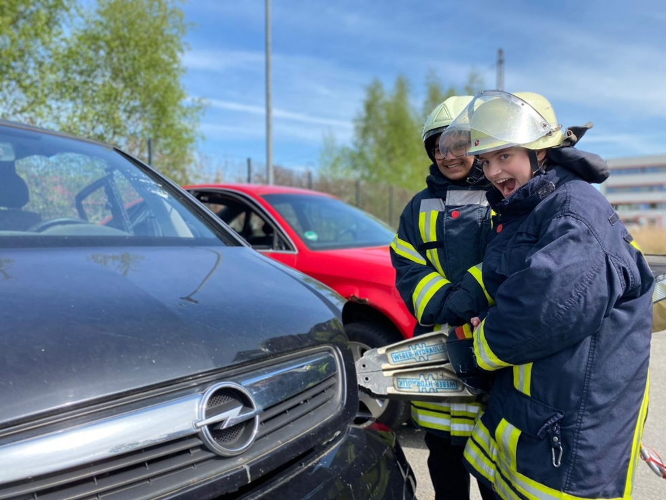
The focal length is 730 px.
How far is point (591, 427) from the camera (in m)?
1.59
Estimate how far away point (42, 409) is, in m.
1.35
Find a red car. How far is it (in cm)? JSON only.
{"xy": [325, 258], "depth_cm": 326.7}
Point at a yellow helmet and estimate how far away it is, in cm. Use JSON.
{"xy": [502, 124], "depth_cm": 169.6}
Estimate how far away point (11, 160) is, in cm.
224.9
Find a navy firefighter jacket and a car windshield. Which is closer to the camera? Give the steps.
Navy firefighter jacket: pixel (444, 279), depth ≈ 195.8 cm
Car windshield: pixel (329, 222), depth ≈ 383.0 cm
Depths: 195.8 < 383.0
Closer to the camera: navy firefighter jacket
